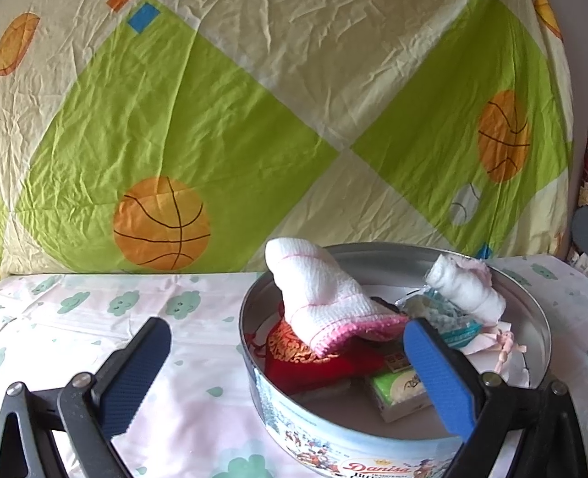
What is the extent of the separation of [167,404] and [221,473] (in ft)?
0.256

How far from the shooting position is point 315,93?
0.307 m

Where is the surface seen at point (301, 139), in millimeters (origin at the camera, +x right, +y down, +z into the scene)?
(9, -122, 328)

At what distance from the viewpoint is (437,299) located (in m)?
0.219

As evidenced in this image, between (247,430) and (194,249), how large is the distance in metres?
0.270

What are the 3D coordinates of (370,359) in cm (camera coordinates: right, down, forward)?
(5.2, 8.1, 17.2)

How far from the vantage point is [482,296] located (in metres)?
0.196

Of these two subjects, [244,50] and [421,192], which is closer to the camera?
[244,50]

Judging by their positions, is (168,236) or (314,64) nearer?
(314,64)

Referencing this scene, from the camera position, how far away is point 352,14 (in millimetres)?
269

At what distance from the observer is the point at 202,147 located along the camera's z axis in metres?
0.313

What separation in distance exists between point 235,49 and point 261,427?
1.253 ft

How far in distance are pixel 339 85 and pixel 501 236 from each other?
1.268ft

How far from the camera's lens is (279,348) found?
0.185 m

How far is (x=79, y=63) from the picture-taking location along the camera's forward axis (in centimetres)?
24.5

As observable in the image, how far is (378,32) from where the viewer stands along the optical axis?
0.282 m

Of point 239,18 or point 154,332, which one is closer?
point 154,332

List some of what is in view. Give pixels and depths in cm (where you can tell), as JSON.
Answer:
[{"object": "tin", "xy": [387, 431]}, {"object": "white knit sock", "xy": [318, 293], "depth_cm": 17.1}]
